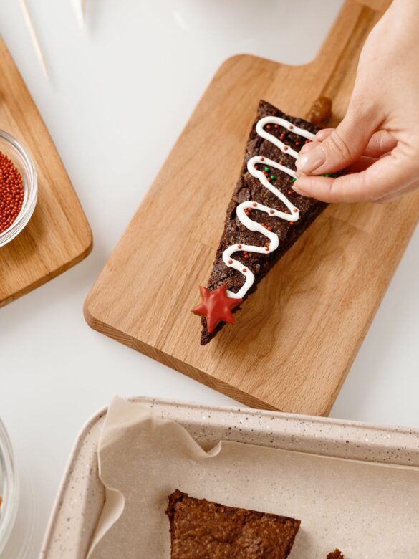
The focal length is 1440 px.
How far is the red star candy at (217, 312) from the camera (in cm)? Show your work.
Edge pixels: (208, 289), (209, 333)
True span ≈ 2.5 cm
Span in the image = sqrt((209 - 208)^2 + (333 - 289)^2) = 44 px
Depth = focal length * true span / span in the image = 1440 * 2.5 / 44 = 81.8 cm
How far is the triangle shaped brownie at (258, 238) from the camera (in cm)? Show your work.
Edge pixels: (280, 109), (205, 345)
True span ≈ 14.6 cm
Span in the image = sqrt((280 - 205)^2 + (345 - 109)^2) = 248 px
Depth = focal length * true span / span in the image = 1440 * 14.6 / 248 = 84.8 cm
